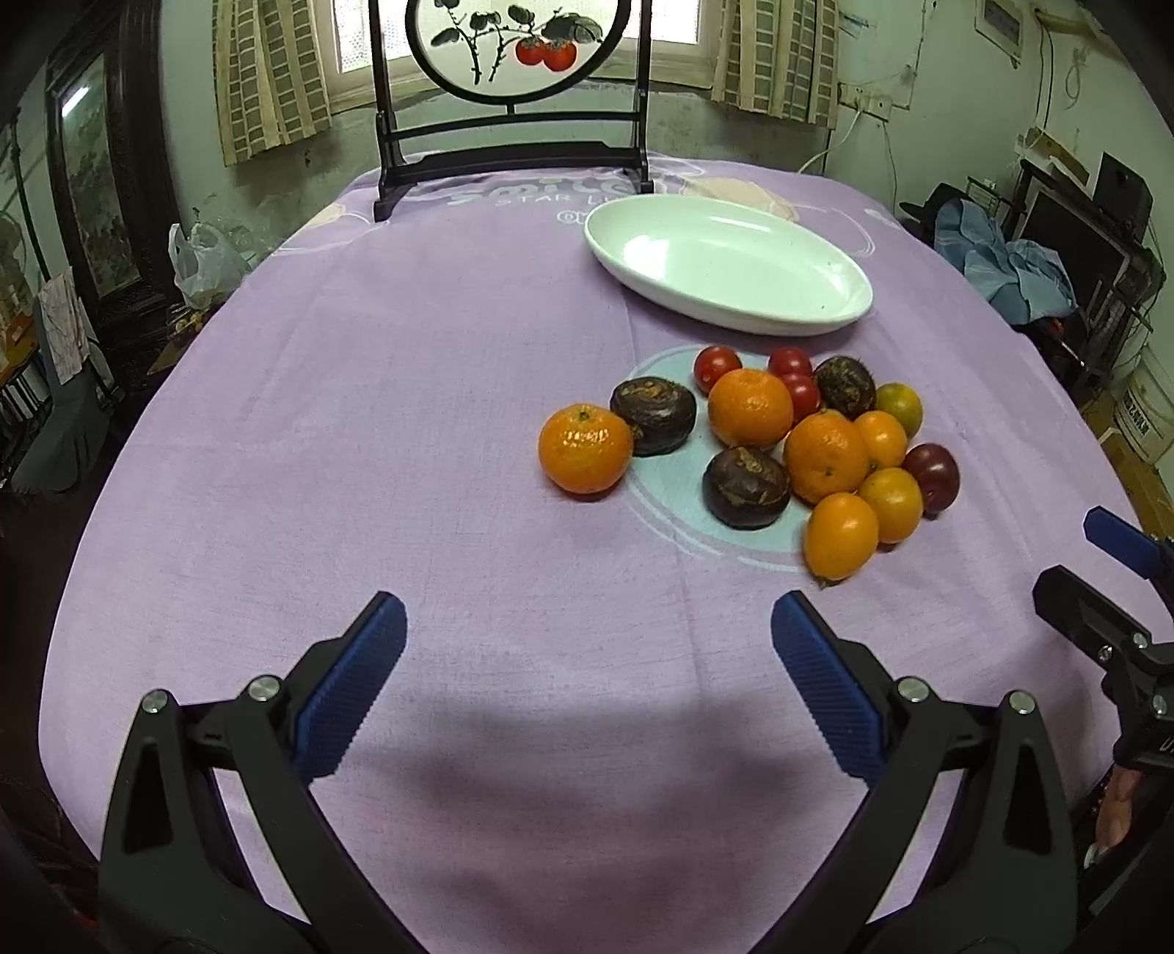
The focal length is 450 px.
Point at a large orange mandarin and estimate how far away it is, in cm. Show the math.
Pixel: (585, 442)
Edges: (544, 425), (624, 471)
Size in pixels = √((624 - 544)² + (471 - 425)²) = 92 px
Real size ≈ 4.1 cm
Distance from the camera = focal length × real size / size in pixels = 450 × 4.1 / 92 = 20.1 cm
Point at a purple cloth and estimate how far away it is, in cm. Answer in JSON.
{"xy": [588, 756], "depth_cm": 13.6}
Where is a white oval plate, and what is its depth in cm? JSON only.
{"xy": [735, 266], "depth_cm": 36.1}
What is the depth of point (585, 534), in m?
0.20
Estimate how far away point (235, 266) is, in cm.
82.6
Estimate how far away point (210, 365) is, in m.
0.27
